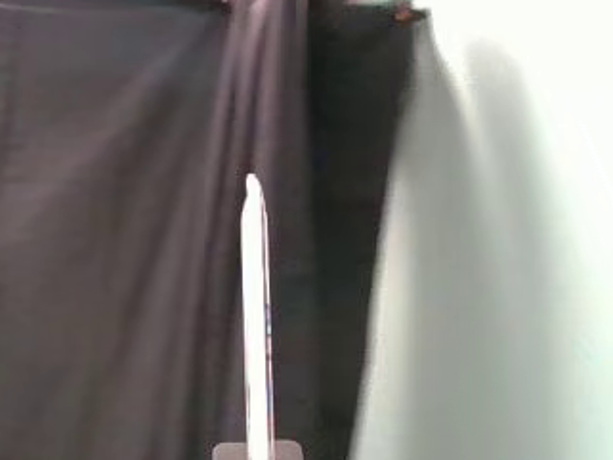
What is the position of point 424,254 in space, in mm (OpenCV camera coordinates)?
(195, 40, 1307)

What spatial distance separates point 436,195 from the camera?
1302 mm

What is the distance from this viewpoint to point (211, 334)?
3.411 feet

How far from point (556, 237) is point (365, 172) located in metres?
0.418

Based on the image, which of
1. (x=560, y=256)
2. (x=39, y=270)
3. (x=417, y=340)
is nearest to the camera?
(x=560, y=256)

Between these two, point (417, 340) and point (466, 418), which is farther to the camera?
point (417, 340)

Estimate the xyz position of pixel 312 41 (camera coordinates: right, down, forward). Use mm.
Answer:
(8, -318, 1262)

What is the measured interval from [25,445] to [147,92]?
0.621 m

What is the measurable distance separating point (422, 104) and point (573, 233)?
0.485 meters

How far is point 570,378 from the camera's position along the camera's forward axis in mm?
957

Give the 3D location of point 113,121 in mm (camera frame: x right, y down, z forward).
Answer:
(-336, -189, 1272)

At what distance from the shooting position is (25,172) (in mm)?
1225

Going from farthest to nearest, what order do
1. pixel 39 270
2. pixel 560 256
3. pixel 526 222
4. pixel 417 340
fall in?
1. pixel 417 340
2. pixel 39 270
3. pixel 526 222
4. pixel 560 256

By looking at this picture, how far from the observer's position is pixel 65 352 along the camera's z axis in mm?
1171

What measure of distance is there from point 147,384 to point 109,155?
39.2cm

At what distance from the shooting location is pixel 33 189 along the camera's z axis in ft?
3.994

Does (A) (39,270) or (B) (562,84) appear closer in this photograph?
(B) (562,84)

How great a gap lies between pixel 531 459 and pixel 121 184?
29.25 inches

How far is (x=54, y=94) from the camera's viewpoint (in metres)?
1.273

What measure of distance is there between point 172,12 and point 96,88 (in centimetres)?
21.2

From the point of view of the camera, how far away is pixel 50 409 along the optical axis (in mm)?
1147

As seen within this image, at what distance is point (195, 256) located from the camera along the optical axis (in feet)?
3.772

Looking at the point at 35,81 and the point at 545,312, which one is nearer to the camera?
the point at 545,312
